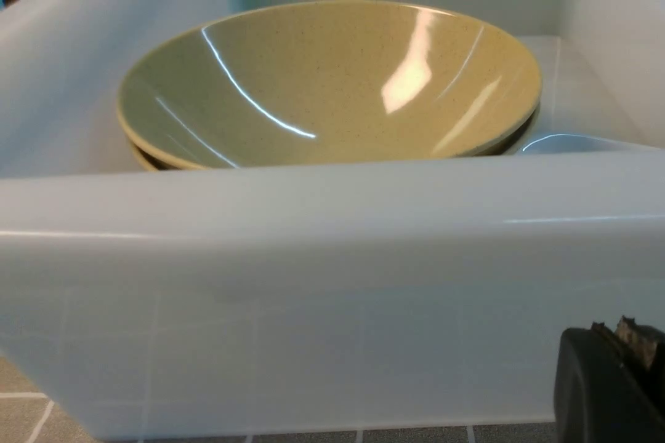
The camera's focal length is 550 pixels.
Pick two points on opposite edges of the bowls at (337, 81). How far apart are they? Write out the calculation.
Real size ≈ 22.3 cm
Edges: (118, 92), (539, 71)
Size in pixels = √((539 − 118)² + (92 − 71)²) = 422 px
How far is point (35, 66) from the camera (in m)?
0.247
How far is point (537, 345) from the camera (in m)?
0.183
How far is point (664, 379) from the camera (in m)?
0.096
